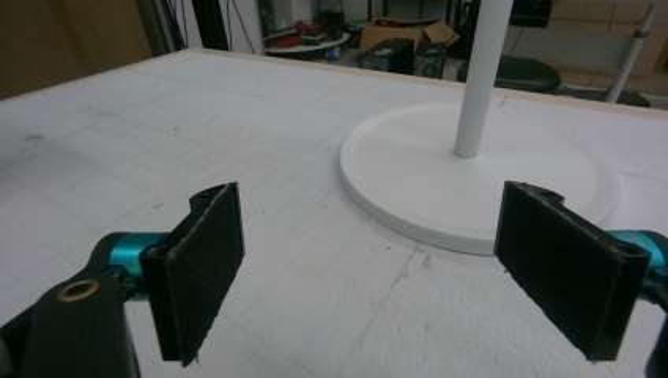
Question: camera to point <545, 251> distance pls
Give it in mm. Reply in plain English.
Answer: Along the camera's viewing axis, point <545, 251> is 80 millimeters out.

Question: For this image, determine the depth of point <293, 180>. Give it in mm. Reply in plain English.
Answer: Looking through the camera, point <293, 180> is about 278 millimeters away.

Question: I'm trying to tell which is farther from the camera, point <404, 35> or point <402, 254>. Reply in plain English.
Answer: From the camera's viewpoint, the farther of point <404, 35> and point <402, 254> is point <404, 35>.

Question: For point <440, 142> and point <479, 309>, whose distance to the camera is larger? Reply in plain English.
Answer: Depth comparison of point <440, 142> and point <479, 309>: the farther is point <440, 142>.

